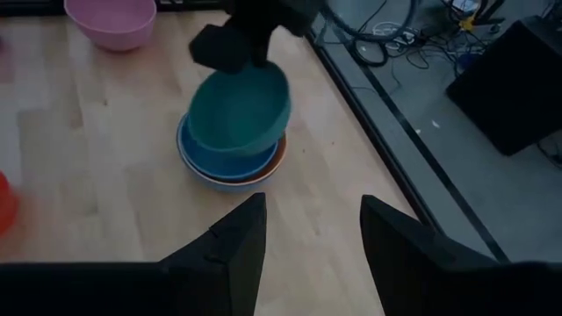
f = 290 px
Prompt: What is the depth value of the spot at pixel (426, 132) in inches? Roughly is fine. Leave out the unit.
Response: 72

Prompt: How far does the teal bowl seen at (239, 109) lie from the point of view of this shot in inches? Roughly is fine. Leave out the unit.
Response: 17

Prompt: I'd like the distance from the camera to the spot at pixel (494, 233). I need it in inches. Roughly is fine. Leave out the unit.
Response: 61

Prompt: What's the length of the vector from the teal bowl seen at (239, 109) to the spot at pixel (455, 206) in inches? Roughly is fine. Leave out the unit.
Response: 62

